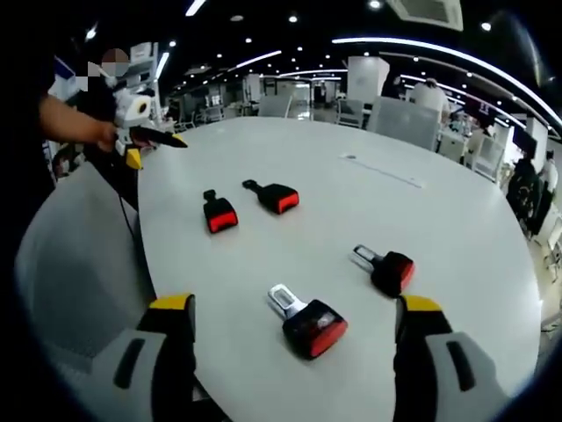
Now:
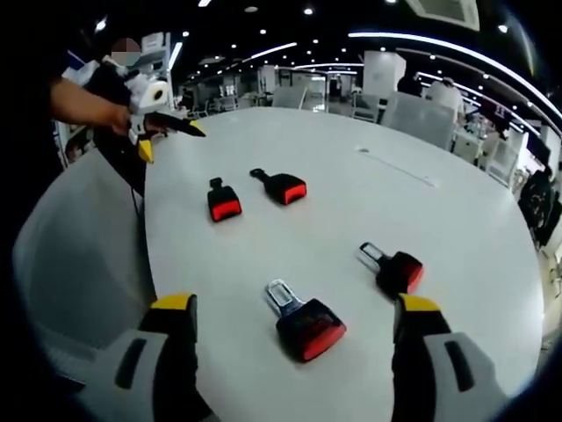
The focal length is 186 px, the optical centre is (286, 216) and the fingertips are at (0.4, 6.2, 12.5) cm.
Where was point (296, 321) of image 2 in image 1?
[301, 321]
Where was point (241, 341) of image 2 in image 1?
[248, 345]
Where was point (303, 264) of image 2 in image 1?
[301, 269]
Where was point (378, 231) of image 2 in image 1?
[368, 234]
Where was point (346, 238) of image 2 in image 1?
[338, 243]
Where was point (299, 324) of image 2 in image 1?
[303, 324]
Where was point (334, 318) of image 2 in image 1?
[336, 316]
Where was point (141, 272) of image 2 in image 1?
[141, 285]
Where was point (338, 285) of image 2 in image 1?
[335, 286]
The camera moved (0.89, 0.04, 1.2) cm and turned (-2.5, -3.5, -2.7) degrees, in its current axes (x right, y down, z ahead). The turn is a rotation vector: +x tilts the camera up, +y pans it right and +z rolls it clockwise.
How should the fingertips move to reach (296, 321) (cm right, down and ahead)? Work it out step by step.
In image 1: (301, 321)
Lens distortion: significant, but it mostly cancels in the depth
With the camera's turn undone = (301, 321) rotated by (2.5, 3.5, 2.7) degrees = (307, 312)
Shift in x = 307 - 296 = 11 px
Pixels from centre = 307 - 286 = 21 px
Depth = (focal length * move right - pixels from centre * move ahead) / shift = (186 * 0.89 - 21 * 1.2) / 11 = (165.54 - 25.2) / 11 = 140.34 / 11 = 12.8 cm
Right of the camera: about 0.8 cm
Down from the camera: about 8.2 cm
From the fingertips = (right, down, depth) - fingertips = (0.8, 8.2, 12.8) - (0.4, 6.2, 12.5) = (0.4, 2.0, 0.3) cm
Would closing now pinch that exact spot? no
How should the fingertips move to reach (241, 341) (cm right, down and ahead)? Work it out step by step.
In image 1: (248, 345)
Lens distortion: significant, but it mostly cancels in the depth
With the camera's turn undone = (248, 345) rotated by (2.5, 3.5, 2.7) degrees = (255, 330)
Shift in x = 255 - 241 = 14 px
Pixels from centre = 255 - 286 = -31 px
Depth = (focal length * move right - pixels from centre * move ahead) / shift = (186 * 0.89 - (-31) * 1.2) / 14 = (165.54 - (-37.2)) / 14 = 202.74 / 14 = 14.5 cm
Right of the camera: about -4.3 cm
Down from the camera: about 12.0 cm
From the fingertips = (right, down, depth) - fingertips = (-4.3, 12.0, 14.5) - (0.4, 6.2, 12.5) = (-4.7, 5.8, 2.0) cm
Would closing now pinch that exact spot? no
